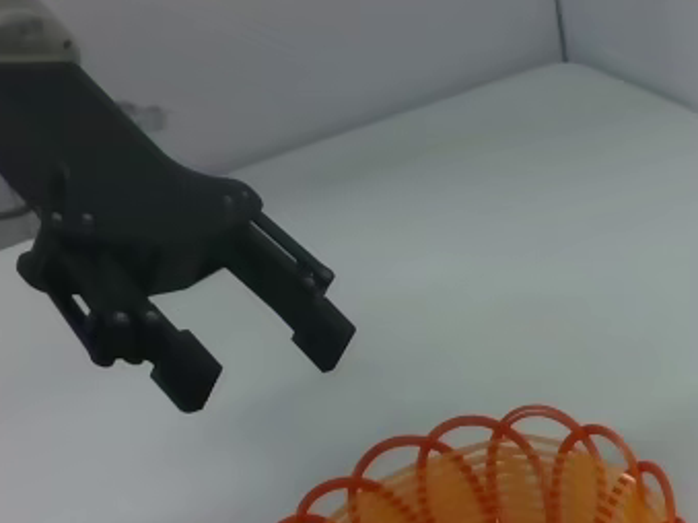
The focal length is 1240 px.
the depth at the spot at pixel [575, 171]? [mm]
739 mm

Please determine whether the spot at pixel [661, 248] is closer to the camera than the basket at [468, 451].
no

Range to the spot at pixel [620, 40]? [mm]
840 mm

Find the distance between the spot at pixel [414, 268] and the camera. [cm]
67.8 cm

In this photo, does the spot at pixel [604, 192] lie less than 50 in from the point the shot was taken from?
yes

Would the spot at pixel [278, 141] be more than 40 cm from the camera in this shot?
yes

